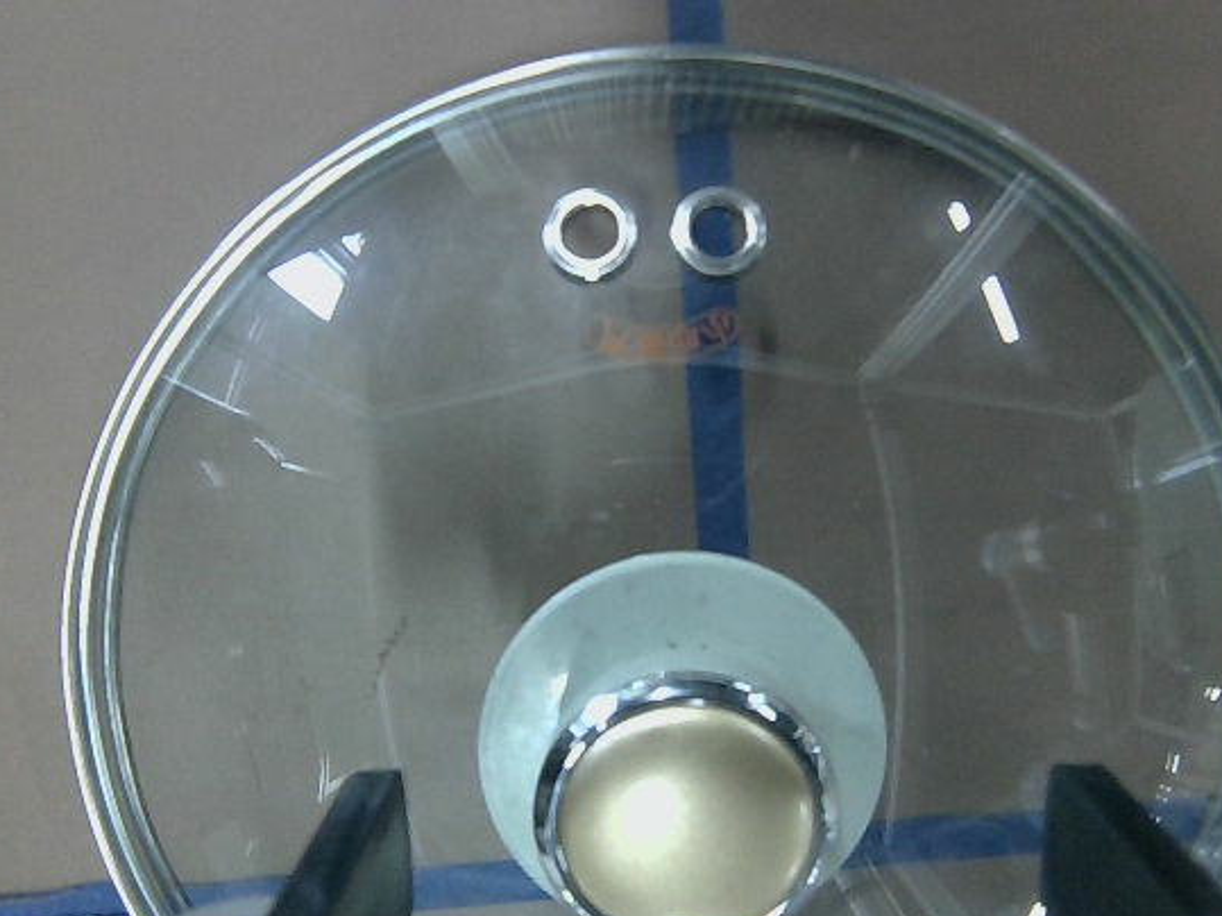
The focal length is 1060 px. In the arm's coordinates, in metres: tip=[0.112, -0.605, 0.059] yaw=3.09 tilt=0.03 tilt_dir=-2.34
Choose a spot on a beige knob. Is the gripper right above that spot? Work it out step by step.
Beige knob: pixel (688, 806)
Where the gripper would land: (724, 798)
Gap right in the image ≈ -0.006 m
Gap up in the image ≈ 0.005 m
Image right, in the arm's axes = (cos(yaw), sin(yaw)) = (cos(3.09), sin(3.09)) = (-0.999, 0.052)
Image up, in the arm's axes = (-sin(yaw), cos(yaw)) = (-0.052, -0.999)
Move = gap right × image right + gap up × image up = -0.006 × (-0.999, 0.052) + 0.005 × (-0.052, -0.999) = (0.006, -0.005) m
New position = tip + move = (0.112, -0.605) + (0.006, -0.005) = (0.118, -0.610) m
Length of the move = √(0.006² + (-0.005)²) = 0.008 m
Lined up (within 0.02 m)? 0.008 < 0.02, so yes
